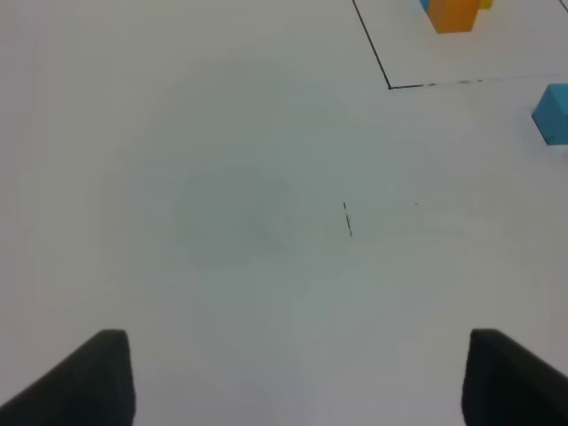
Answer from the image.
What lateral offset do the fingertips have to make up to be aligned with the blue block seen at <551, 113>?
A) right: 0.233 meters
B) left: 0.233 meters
A
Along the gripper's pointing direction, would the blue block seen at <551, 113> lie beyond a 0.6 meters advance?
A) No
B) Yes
A
